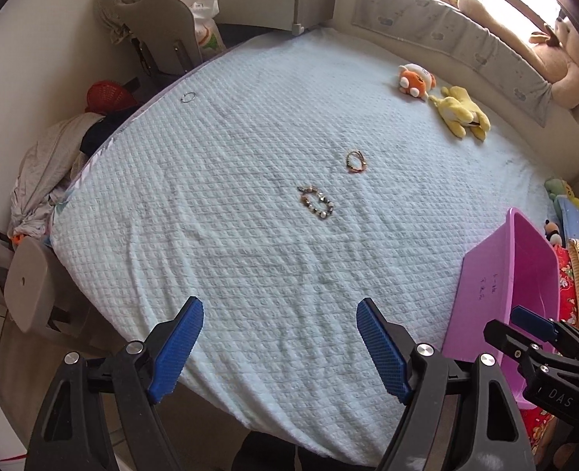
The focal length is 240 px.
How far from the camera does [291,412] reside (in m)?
0.324

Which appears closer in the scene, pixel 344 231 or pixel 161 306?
pixel 161 306

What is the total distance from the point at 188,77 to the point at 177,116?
225 millimetres

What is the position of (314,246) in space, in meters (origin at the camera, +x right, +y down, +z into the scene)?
(0.047, 0.020, 0.445)

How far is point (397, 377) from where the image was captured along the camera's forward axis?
7.1 centimetres

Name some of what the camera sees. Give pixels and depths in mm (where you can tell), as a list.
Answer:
- yellow plush (462, 110): 572 mm
- beaded bracelet (317, 202)
- pink plastic bin (522, 272)
- light blue bedspread (240, 249): 429 mm
- grey chair (162, 33)
- orange-white plush (415, 79): 635 mm

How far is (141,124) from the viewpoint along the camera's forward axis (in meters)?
0.545

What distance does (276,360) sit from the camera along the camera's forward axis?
36.0 centimetres

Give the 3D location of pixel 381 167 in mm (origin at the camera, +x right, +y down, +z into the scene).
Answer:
(223, -163, 537)

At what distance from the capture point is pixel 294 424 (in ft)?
1.028

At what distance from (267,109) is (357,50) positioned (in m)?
0.661

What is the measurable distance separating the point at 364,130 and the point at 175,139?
49.7cm

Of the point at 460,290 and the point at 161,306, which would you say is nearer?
the point at 161,306

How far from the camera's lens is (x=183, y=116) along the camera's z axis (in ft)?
1.853

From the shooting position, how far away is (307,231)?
0.457 m

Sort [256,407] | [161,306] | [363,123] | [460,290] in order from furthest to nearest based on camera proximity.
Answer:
[363,123], [460,290], [161,306], [256,407]

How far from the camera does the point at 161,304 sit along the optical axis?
14.77 inches

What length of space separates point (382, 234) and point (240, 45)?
91.9 centimetres
